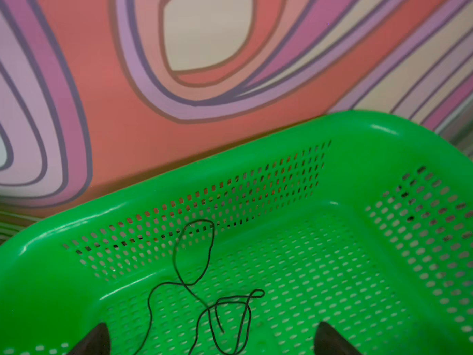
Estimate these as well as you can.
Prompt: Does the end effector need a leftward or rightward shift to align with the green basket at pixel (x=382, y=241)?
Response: right

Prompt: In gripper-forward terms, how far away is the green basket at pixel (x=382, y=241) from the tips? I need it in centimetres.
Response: 13

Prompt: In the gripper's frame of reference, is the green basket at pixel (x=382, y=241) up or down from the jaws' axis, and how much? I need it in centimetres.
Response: 5 down

